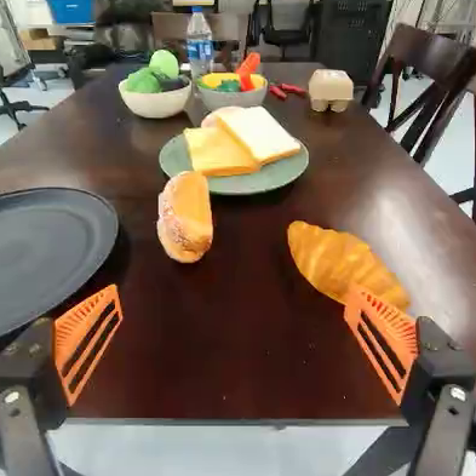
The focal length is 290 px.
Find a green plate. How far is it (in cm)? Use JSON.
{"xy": [282, 172], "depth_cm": 46.4}
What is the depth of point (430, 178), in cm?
46.5
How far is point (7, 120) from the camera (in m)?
2.762
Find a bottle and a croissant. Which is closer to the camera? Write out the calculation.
Bottle: pixel (199, 30), depth ≈ 65.4 cm
Croissant: pixel (333, 259), depth ≈ 28.3 cm
Compare the depths: 28.3 < 65.4
Closer: croissant
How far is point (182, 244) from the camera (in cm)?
30.1
